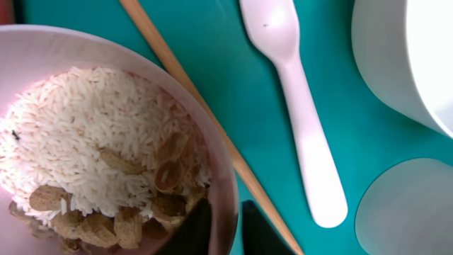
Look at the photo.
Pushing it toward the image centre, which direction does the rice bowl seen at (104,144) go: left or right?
Right

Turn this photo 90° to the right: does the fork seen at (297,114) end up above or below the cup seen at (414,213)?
Above

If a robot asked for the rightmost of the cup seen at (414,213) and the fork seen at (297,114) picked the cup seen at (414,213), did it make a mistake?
No

